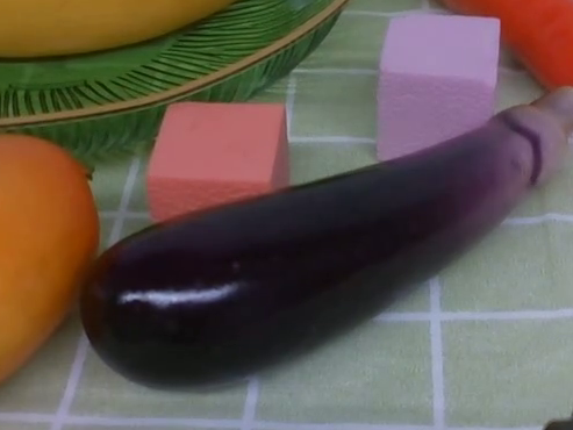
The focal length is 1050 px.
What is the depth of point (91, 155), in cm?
34.3
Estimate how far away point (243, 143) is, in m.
0.290
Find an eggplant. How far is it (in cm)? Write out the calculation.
Pixel: (236, 285)
Edge pixels: (322, 179), (368, 318)
Size in the image = √((368 − 322)² + (318 − 179)²) = 146 px
Real size ≈ 3.7 cm
Distance = focal length × real size / size in the image = 1050 × 3.7 / 146 = 26.6 cm
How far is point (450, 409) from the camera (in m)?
0.261
